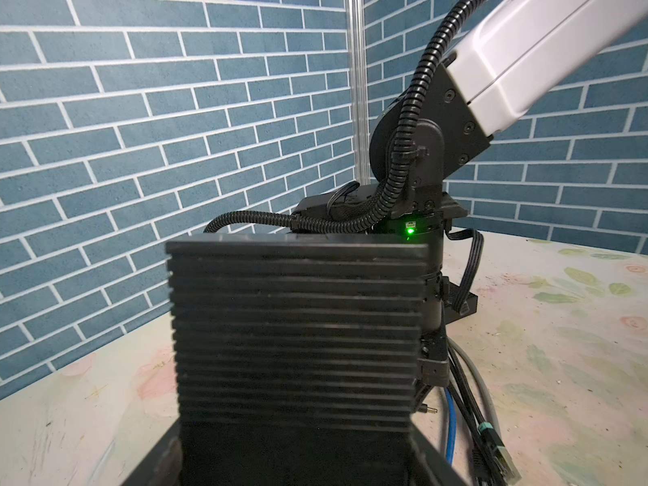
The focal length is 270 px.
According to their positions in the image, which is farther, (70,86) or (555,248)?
(555,248)

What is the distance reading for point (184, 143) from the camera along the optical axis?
529mm

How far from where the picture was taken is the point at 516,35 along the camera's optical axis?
0.591 feet

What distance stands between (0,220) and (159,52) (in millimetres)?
363

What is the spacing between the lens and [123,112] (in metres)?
0.450

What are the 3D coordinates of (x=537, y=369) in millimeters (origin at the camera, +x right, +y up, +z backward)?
(248, -140, -346)

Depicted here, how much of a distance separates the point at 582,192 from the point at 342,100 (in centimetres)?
57.3

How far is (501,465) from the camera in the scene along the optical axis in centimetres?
23.8

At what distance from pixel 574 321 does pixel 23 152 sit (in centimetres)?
82.4

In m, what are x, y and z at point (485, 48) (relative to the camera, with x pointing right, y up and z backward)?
(0.092, 0.105, -0.183)

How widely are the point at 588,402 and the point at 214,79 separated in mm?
720

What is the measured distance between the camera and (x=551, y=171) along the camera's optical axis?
638 millimetres

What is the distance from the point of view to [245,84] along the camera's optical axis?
1.966ft

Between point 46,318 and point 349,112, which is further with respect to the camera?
point 349,112

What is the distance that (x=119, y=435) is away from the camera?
0.970ft

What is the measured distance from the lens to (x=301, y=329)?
0.067m

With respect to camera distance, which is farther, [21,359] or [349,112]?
[349,112]
